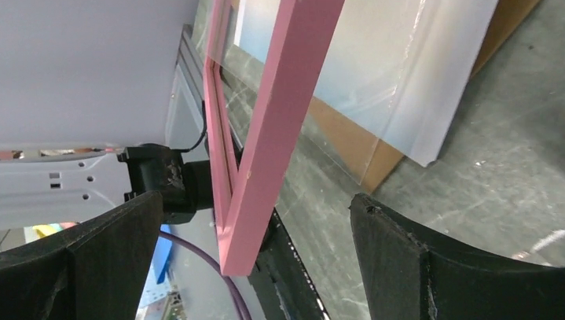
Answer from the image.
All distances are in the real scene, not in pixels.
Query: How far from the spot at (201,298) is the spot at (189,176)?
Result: 14.1 inches
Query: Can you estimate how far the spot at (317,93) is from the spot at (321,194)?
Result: 3.7 inches
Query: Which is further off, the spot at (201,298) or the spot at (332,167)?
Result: the spot at (201,298)
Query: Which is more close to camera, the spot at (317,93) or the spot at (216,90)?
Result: the spot at (317,93)
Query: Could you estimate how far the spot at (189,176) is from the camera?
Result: 15.7 inches
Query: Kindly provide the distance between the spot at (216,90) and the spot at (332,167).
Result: 7.7 inches
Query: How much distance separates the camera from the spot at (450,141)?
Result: 8.3 inches
